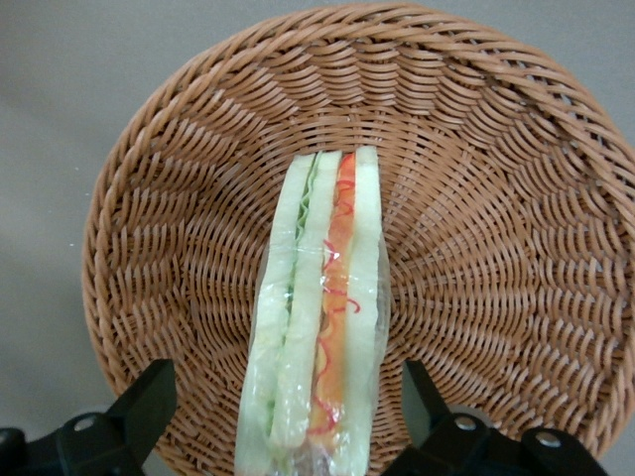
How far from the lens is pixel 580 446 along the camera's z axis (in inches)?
3.70

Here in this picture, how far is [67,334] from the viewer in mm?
281

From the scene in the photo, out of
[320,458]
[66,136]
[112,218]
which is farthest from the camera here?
[66,136]

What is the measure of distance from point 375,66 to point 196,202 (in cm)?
12.9

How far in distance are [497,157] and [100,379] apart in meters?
0.310

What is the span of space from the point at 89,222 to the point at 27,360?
0.167 metres

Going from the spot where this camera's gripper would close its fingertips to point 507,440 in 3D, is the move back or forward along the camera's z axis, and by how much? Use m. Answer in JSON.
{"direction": "back", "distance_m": 0.060}

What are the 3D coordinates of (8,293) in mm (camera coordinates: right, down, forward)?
(-227, 36, 278)

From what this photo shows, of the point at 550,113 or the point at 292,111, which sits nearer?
the point at 550,113

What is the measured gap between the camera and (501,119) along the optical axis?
0.602 ft

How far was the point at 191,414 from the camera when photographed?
0.799 feet

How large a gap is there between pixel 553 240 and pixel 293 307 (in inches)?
5.91

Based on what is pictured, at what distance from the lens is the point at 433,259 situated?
225mm

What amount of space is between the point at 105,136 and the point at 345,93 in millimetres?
156

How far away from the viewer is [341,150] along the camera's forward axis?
0.217 metres

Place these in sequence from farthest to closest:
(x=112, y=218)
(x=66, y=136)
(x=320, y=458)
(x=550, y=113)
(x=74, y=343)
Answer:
(x=74, y=343) → (x=66, y=136) → (x=112, y=218) → (x=550, y=113) → (x=320, y=458)

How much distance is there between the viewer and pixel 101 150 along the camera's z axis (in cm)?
24.6

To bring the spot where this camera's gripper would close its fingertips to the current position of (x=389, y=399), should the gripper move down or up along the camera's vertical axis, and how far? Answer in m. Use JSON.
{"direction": "down", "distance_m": 0.049}

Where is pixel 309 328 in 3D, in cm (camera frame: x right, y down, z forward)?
(-0.4, 3.3, 14.9)

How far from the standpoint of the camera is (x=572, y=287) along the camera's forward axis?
20.4 cm

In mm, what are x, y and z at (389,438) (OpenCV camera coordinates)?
(46, 131, 256)

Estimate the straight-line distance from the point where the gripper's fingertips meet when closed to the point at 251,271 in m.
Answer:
0.088

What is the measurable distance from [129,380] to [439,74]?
0.234 m

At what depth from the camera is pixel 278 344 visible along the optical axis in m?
0.149

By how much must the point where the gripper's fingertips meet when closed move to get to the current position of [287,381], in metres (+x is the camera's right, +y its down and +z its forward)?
(0.000, -0.002, -0.024)

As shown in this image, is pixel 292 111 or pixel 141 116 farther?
pixel 292 111
